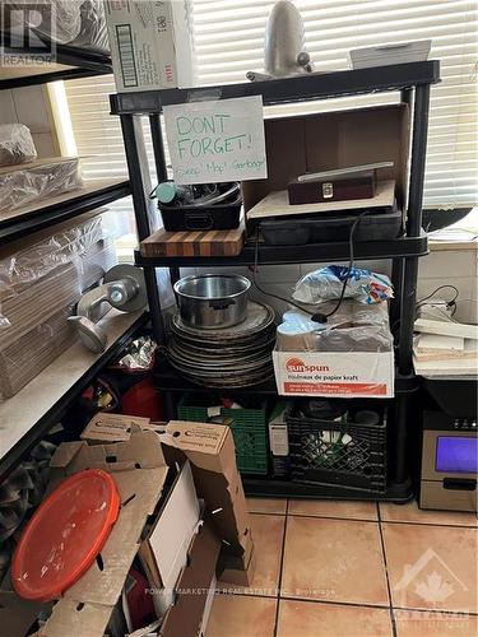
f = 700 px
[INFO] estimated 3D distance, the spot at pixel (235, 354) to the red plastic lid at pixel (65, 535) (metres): 0.7
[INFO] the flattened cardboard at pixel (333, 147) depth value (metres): 2.1
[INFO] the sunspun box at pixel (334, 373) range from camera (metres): 1.9
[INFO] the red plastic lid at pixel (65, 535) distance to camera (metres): 1.6
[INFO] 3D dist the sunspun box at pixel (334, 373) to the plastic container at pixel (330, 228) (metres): 0.4
